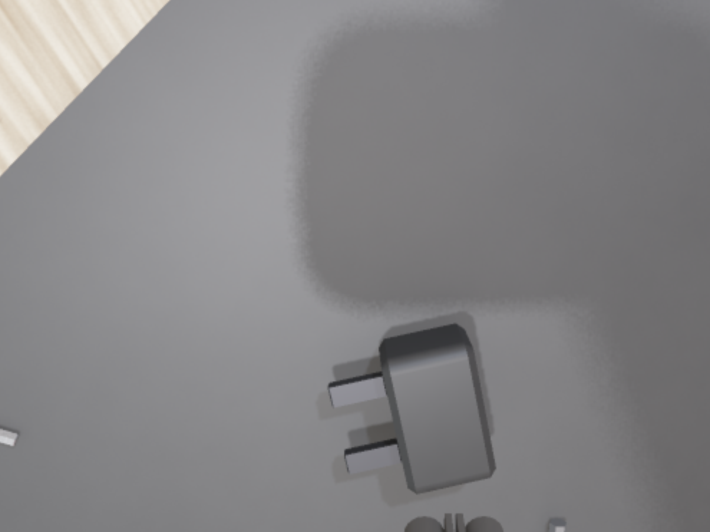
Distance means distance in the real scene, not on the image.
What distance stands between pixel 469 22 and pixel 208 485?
0.528 feet

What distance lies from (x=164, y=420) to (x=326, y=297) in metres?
0.063

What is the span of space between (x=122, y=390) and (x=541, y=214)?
0.446ft

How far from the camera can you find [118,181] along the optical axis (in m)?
0.236

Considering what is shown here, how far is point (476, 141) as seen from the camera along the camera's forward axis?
0.773 feet

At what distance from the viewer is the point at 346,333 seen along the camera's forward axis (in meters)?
0.250

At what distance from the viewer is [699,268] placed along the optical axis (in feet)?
0.812

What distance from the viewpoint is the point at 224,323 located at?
0.814 ft

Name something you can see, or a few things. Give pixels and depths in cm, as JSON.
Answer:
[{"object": "plug", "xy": [425, 410], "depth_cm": 23.3}]

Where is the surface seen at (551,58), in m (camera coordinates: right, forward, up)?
(0.056, 0.230, 0.059)

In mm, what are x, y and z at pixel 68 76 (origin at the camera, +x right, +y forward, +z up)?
(-79, 230, 52)

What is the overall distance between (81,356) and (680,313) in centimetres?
18.2

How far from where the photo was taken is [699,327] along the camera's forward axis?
9.94 inches

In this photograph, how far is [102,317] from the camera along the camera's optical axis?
24.7cm

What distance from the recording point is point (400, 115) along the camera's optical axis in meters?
0.233
